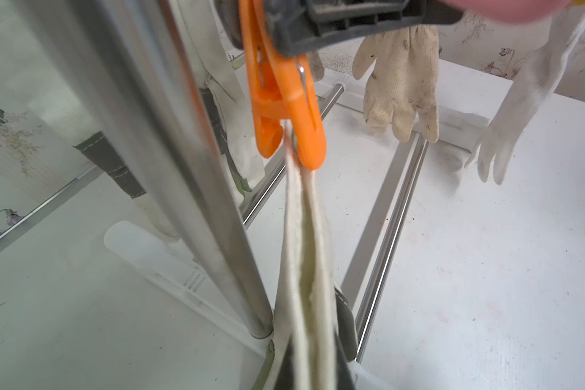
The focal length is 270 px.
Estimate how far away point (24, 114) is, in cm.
33.2
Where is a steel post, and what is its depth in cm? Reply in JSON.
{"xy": [169, 101], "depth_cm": 5.6}
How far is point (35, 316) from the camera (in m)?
0.273
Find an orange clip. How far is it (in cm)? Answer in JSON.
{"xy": [290, 101], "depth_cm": 8.4}
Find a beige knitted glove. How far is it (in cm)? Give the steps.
Location: (401, 77)
Opposite edges: (366, 84), (436, 84)
Span in the image = 436 - 366 = 70 px
Real span ≈ 8.8 cm
Depth = focal length * real span / span in the image = 270 * 8.8 / 70 = 33.9 cm
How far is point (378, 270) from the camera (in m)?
0.311
